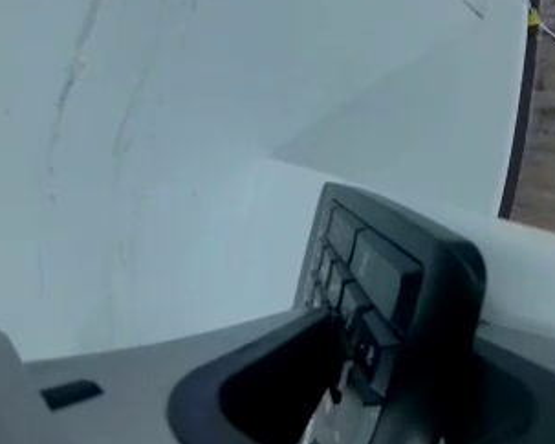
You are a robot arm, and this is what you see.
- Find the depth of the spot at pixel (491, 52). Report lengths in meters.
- 0.490m.
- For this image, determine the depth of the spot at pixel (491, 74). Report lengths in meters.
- 0.509m.
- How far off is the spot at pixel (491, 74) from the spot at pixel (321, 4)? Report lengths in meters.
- 0.508m.
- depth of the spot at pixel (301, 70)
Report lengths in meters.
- 0.417m.
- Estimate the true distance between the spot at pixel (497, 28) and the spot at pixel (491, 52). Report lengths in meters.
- 0.092m.
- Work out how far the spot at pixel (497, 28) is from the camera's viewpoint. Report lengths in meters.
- 0.476m.
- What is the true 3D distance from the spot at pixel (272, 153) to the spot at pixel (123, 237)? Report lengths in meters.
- 0.259m.
